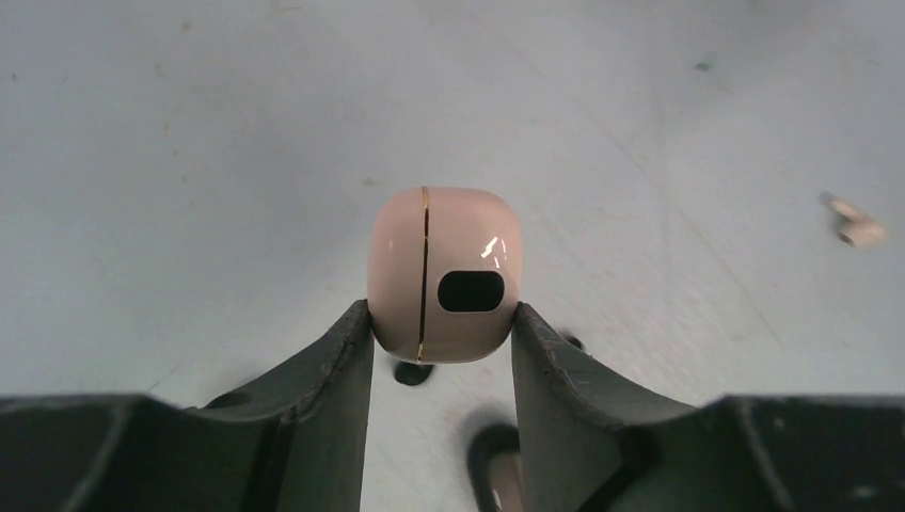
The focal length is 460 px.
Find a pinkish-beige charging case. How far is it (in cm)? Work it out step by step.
Pixel: (444, 258)
Edges: (444, 188), (444, 362)
Size in pixels = 362 − 188 = 174 px
True size ≈ 5.0 cm
Distance = focal length × true size / size in pixels = 460 × 5.0 / 174 = 13.2 cm
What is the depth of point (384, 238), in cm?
12.5
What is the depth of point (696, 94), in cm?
26.1
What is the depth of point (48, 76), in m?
0.26
